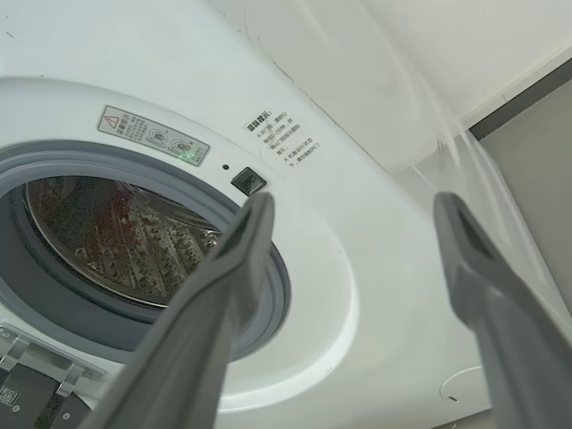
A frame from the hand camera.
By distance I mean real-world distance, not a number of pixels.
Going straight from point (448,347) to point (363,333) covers 10 cm.
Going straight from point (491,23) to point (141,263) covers 83 cm.
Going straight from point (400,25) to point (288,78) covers 64 cm.
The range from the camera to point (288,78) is 27 cm.
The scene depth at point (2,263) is 49 cm.
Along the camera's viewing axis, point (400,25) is 78 cm out.
